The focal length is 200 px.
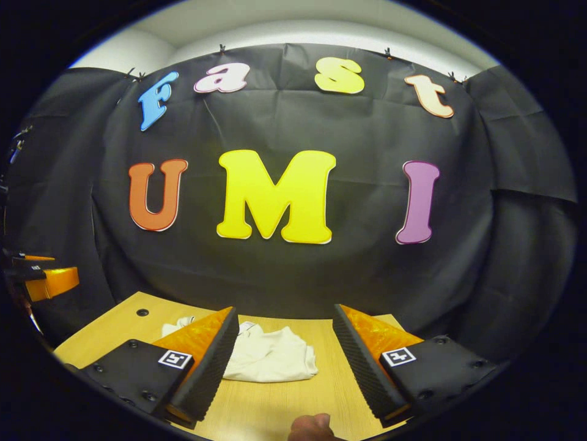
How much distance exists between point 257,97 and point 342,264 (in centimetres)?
77.8

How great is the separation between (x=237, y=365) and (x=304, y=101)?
1008 millimetres

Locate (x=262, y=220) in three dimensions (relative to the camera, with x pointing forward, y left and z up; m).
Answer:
(0.611, 0.097, -0.001)

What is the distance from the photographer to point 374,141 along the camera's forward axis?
62.0 centimetres

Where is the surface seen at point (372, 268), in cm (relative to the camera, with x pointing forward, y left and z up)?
(62.9, -27.6, -18.8)

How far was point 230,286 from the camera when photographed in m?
0.630

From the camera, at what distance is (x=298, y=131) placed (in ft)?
2.033

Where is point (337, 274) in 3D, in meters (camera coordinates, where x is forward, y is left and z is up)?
(0.630, -0.149, -0.204)

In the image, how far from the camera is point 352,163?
2.024 ft

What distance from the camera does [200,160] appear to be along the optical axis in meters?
0.618

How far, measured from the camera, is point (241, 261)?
2.035 ft

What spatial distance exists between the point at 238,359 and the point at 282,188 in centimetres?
60.1

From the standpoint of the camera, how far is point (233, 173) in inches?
23.87

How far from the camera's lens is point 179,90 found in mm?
621

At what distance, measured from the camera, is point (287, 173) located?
0.609m

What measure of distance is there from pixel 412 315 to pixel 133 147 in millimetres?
1512

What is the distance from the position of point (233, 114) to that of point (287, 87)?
25.3 centimetres

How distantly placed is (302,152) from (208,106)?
0.464 meters
